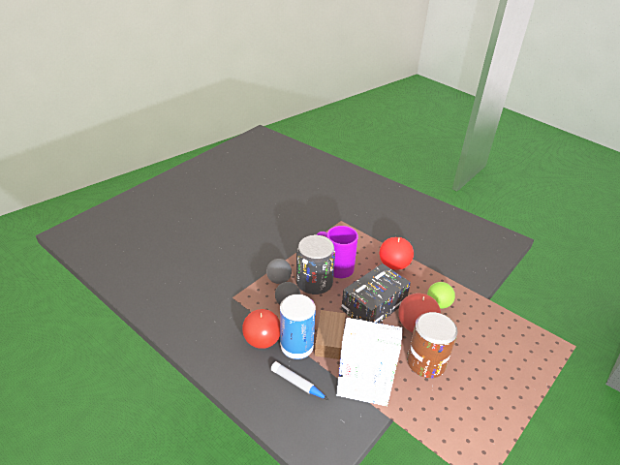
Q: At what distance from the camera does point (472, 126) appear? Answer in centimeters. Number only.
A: 272.7
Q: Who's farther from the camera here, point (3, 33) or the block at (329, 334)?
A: point (3, 33)
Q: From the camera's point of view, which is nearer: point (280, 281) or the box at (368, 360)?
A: box at (368, 360)
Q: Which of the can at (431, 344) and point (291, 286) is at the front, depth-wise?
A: can at (431, 344)
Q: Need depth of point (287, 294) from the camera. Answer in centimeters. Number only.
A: 103.2
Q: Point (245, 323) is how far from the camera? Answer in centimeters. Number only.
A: 95.5
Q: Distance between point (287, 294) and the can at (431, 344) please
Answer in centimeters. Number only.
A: 31.1
